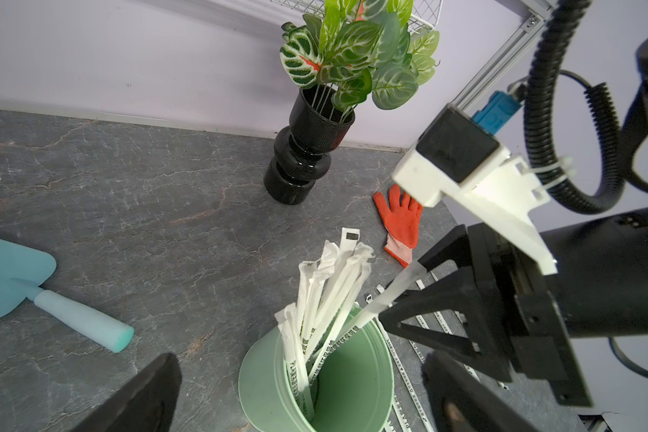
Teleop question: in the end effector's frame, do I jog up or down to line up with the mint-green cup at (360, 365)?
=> Down
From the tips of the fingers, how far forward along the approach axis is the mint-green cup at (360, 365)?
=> Approximately 10.0 cm
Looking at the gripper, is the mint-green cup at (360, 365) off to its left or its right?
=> Right
